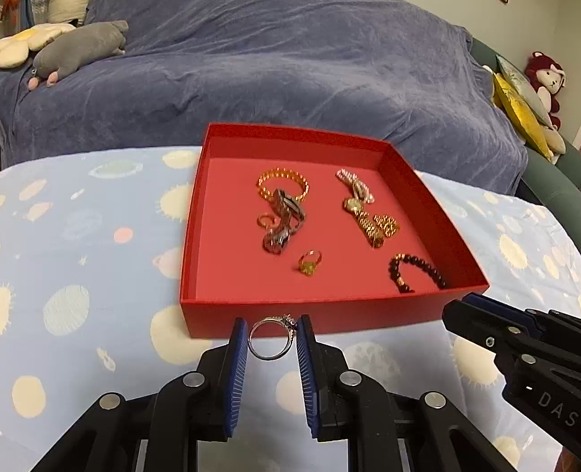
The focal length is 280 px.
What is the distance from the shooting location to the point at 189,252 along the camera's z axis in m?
0.181

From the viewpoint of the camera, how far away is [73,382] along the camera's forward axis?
12.6 cm

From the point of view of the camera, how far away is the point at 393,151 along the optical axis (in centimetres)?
34.2

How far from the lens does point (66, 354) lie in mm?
138

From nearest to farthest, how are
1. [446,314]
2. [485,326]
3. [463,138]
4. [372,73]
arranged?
[485,326] → [446,314] → [463,138] → [372,73]

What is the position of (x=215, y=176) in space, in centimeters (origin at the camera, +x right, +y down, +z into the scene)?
(-8.5, -6.8, 30.7)

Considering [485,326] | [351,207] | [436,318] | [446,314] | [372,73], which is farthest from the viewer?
[372,73]

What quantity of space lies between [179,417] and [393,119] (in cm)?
91.2

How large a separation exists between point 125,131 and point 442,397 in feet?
2.965

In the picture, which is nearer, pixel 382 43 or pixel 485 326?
pixel 485 326

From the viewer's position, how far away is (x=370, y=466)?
0.044 meters

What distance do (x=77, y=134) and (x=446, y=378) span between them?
1027mm

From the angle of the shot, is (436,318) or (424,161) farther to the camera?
(424,161)

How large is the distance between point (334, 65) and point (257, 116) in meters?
0.438

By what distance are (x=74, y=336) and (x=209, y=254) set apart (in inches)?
5.18

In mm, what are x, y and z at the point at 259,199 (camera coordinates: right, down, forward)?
(-32, -39, 291)

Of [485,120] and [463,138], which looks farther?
[485,120]

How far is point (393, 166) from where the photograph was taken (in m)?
0.345

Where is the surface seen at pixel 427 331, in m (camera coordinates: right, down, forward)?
(0.119, 0.079, 0.210)

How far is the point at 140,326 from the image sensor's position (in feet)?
0.557

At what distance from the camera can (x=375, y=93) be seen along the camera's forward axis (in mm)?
782

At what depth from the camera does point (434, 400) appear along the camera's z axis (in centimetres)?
6.3

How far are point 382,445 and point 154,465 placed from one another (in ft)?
0.170
